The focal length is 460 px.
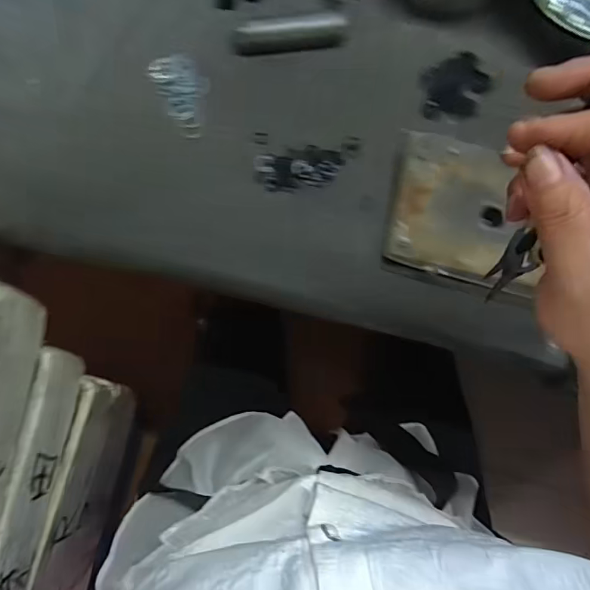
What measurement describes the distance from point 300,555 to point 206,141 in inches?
14.47

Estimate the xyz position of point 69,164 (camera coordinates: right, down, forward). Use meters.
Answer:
(-0.193, -0.109, 0.391)

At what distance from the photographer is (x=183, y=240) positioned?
0.457 metres

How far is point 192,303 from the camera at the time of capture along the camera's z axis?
732 millimetres

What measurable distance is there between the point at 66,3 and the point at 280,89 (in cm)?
20.9

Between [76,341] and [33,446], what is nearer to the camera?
[33,446]

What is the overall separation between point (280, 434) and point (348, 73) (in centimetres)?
34.5

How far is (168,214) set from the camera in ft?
1.471

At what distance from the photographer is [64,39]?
422mm

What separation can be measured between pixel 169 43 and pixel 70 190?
0.161 meters

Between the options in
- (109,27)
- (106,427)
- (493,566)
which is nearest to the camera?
(493,566)

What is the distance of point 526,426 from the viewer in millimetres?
550

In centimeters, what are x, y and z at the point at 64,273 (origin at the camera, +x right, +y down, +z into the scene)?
(-33.7, -3.0, 65.5)

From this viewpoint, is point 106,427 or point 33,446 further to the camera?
point 106,427

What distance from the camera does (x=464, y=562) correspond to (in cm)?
21.3

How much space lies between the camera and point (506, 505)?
0.562m

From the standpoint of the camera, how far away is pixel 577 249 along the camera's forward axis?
0.192m

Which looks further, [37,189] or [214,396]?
[214,396]

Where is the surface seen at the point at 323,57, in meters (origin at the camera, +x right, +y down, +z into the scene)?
(0.024, -0.217, 0.448)

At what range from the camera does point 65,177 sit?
39.0cm

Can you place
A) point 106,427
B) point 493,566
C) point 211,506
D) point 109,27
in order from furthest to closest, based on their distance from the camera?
point 106,427 > point 109,27 > point 211,506 > point 493,566

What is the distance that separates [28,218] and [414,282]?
0.319 metres

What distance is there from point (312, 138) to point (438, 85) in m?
0.120
